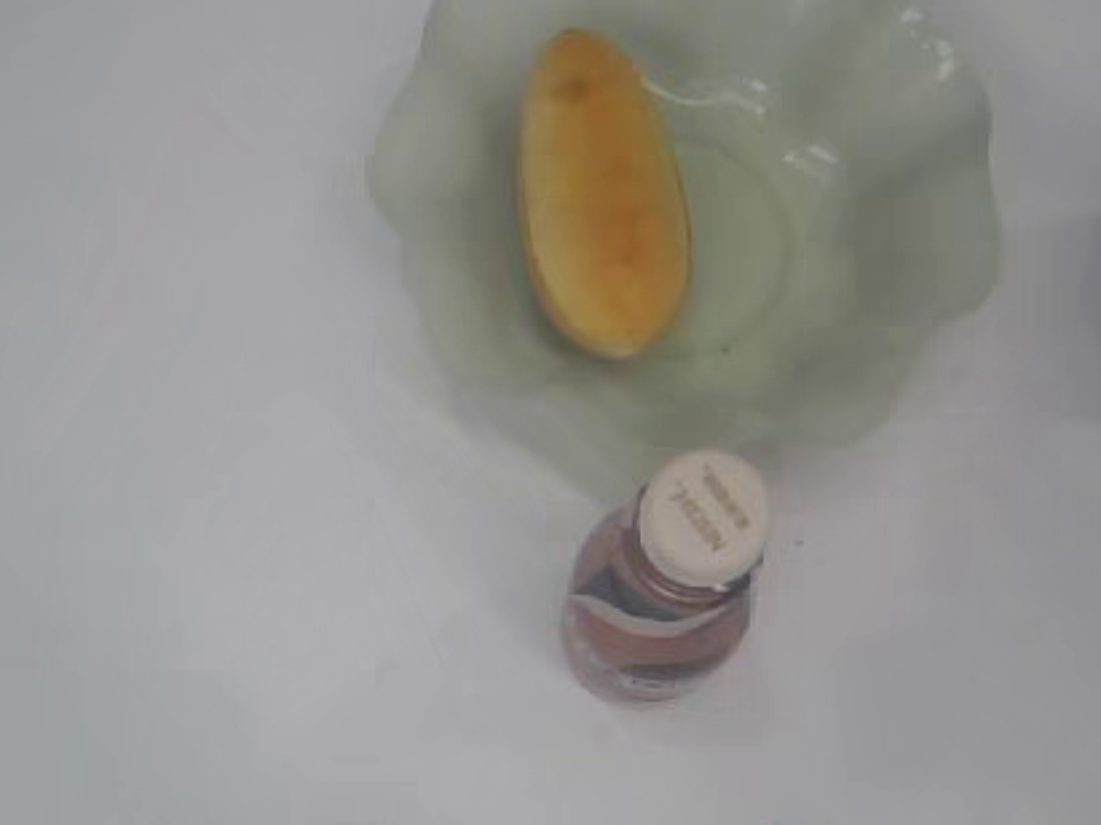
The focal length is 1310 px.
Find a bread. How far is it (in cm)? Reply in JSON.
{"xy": [596, 164], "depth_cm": 44.5}
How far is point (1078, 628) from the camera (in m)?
0.483
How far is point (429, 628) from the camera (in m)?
0.473
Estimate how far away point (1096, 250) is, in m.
0.516
